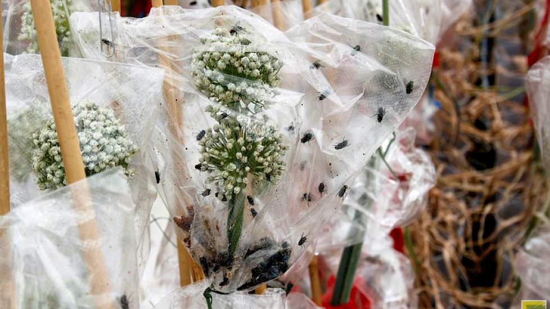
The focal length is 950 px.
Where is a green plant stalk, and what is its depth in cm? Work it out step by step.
Location: (351, 256)
Endpoints: (337, 304), (375, 157)
Apparent span = √((375 - 337)² + (304 - 157)²) = 152 px
Actual span ≈ 11.8 cm
Depth = focal length · actual span / apparent span = 950 · 11.8 / 152 = 73.8 cm
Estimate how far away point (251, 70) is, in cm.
55.9
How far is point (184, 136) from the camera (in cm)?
59.2
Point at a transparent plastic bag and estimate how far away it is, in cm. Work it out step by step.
Location: (293, 113)
Endpoints: (163, 191), (405, 34)
Apparent span = √((405 - 163)² + (191 - 34)²) = 288 px
Actual span ≈ 18.2 cm
Depth = focal length · actual span / apparent span = 950 · 18.2 / 288 = 60.0 cm
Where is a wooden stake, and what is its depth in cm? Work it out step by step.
Location: (315, 281)
Endpoints: (313, 255), (317, 305)
Apparent span = √((317 - 313)² + (305 - 255)²) = 50 px
Actual span ≈ 3.9 cm
Depth = focal length · actual span / apparent span = 950 · 3.9 / 50 = 74.1 cm
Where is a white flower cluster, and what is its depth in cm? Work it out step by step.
Location: (92, 143)
Endpoints: (32, 163), (125, 131)
Apparent span = √((125 - 32)² + (163 - 131)²) = 98 px
Actual span ≈ 5.6 cm
Depth = focal length · actual span / apparent span = 950 · 5.6 / 98 = 54.3 cm
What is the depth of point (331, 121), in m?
0.605
